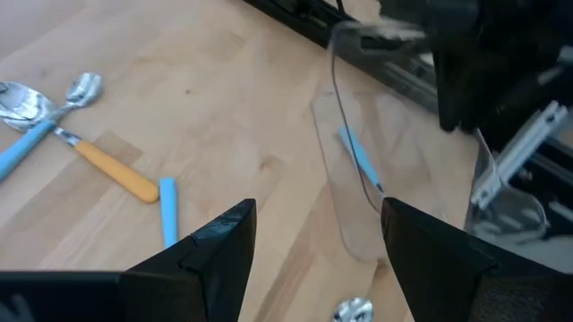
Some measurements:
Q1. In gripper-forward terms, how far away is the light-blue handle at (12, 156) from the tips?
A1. Estimated 16 cm.

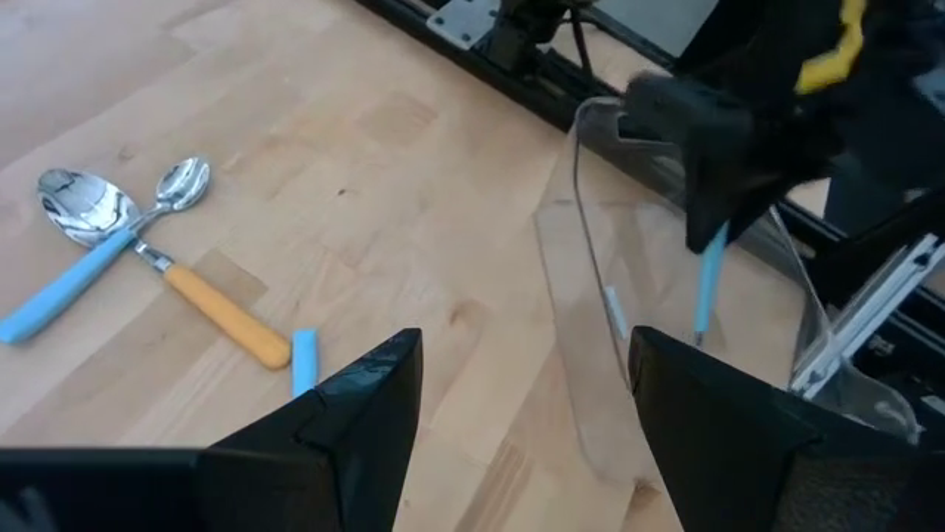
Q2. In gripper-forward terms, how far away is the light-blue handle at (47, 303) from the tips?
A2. Estimated 16 cm.

